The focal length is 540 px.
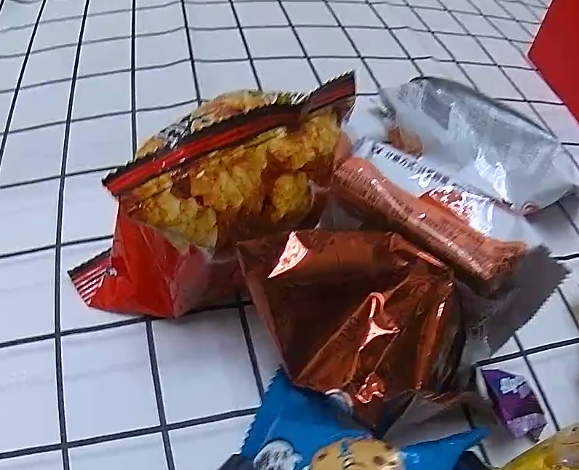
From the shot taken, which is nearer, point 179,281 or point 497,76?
point 179,281

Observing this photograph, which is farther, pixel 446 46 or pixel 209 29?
pixel 446 46

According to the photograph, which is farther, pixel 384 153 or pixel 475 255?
pixel 384 153

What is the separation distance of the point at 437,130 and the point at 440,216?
0.117m

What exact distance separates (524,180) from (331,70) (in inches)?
5.89

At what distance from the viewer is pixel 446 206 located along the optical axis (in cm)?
18.1

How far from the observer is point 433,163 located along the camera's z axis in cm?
28.6

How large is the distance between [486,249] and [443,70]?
24.5cm

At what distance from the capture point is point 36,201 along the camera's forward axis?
0.826 feet

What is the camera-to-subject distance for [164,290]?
0.654 ft

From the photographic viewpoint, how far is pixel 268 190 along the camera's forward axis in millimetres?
182

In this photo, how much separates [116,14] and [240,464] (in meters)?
0.367

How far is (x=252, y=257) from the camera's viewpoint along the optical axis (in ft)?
0.540

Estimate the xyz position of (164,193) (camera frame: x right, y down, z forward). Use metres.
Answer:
(-0.036, -0.013, 0.156)

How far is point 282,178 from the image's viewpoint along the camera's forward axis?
0.185 meters

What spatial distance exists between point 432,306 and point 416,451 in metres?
0.044

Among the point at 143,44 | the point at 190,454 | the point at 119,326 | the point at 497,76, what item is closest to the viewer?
the point at 190,454

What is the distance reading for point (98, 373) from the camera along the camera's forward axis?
19.6 cm

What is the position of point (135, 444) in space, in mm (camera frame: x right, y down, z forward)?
(-56, 72, 179)

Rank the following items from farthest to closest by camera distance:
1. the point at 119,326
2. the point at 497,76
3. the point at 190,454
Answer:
the point at 497,76 > the point at 119,326 > the point at 190,454

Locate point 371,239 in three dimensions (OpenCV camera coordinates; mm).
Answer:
(26, 1, 174)

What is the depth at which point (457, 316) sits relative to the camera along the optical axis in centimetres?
16.3
